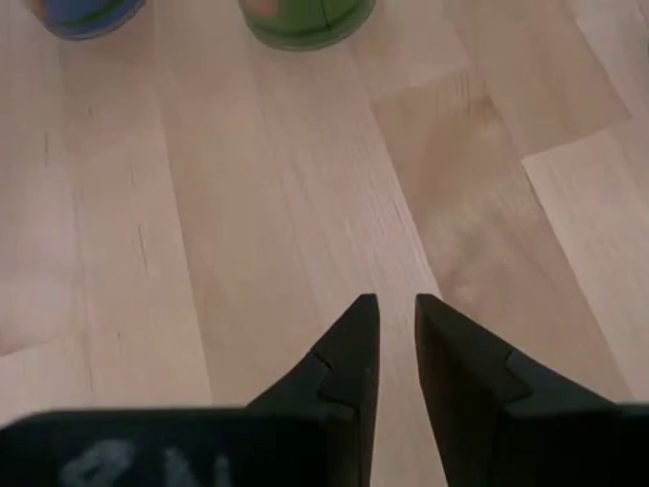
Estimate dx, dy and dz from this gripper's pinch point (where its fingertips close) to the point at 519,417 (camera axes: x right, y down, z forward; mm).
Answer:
(4, 3, -56)

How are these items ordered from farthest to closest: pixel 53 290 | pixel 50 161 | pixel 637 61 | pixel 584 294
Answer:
pixel 50 161 → pixel 53 290 → pixel 637 61 → pixel 584 294

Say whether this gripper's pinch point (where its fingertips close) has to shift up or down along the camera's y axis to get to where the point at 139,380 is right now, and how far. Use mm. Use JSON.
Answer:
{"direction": "down", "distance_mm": 35}

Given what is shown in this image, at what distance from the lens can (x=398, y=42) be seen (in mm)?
195

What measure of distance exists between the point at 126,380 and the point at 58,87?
0.154 m

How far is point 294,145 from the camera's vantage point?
0.627ft

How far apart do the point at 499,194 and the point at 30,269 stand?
202 millimetres

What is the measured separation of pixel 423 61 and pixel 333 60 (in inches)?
1.62

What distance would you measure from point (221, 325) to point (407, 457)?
84 mm

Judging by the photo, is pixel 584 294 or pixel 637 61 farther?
pixel 637 61

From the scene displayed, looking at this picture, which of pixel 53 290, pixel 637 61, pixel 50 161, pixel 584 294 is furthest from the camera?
pixel 50 161

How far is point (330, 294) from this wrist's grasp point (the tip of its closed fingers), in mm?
63

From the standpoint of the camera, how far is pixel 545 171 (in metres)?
0.163

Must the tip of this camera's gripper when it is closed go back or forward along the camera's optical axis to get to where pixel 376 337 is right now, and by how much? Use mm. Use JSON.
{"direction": "back", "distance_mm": 29}

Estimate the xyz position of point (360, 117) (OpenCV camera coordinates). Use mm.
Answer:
(16, -54, 188)

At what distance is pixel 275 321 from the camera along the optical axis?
0.170m

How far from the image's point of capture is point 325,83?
0.646 feet

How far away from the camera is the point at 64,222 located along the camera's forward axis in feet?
0.675

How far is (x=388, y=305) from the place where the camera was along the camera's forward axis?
162 millimetres

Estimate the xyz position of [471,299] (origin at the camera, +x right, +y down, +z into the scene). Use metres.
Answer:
(0.054, 0.020, 0.155)

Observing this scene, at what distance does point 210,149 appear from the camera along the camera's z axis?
200 mm

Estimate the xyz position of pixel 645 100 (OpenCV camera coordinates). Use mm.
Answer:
(127, -57, 162)

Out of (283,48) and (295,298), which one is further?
(283,48)

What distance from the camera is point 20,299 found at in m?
0.199

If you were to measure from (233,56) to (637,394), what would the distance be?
21.6cm

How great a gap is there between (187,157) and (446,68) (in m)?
0.121
